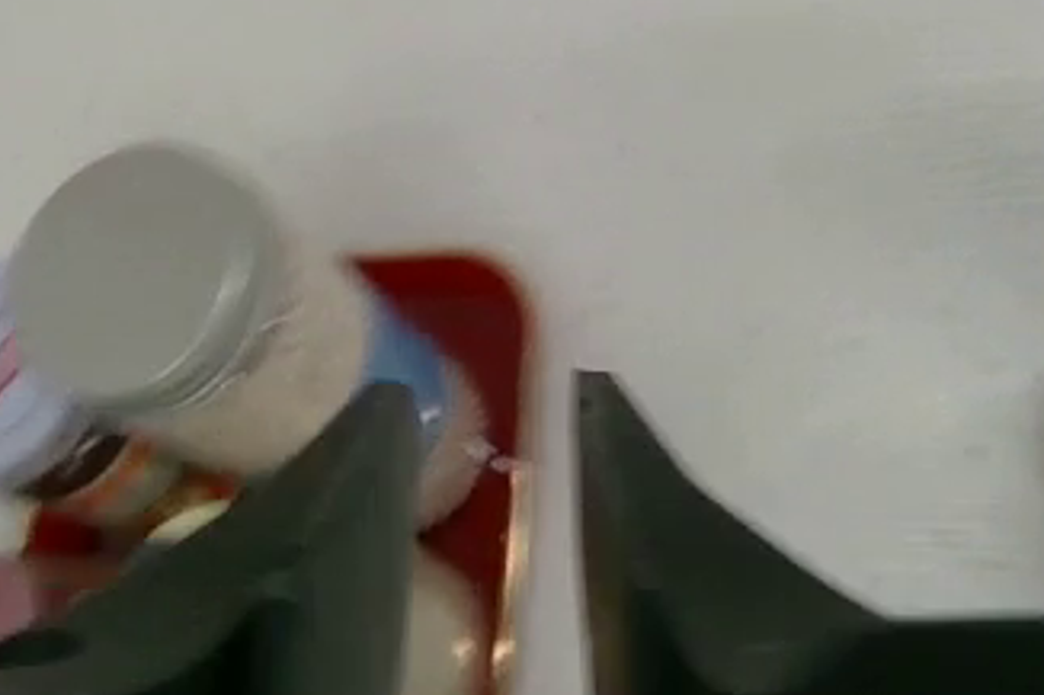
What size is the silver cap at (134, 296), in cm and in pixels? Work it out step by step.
True span ~ 5.4 cm
Edge pixels: (73, 392), (218, 165)
Apparent span = sqrt((218 - 73)**2 + (392 - 165)**2) = 269 px
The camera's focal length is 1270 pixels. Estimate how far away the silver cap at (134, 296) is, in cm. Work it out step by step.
Depth = focal length * true span / apparent span = 1270 * 5.4 / 269 = 25.5 cm
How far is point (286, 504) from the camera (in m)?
0.103
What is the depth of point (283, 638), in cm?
8.0
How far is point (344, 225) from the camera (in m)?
0.431
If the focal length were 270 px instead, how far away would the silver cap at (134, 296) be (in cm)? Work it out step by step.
Depth = focal length * true span / apparent span = 270 * 5.4 / 269 = 5.4 cm
